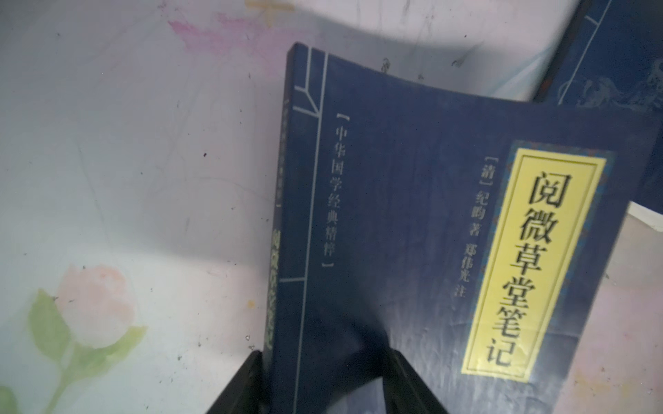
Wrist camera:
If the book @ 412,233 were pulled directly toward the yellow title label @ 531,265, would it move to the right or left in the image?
right

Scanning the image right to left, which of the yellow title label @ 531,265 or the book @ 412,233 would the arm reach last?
the book

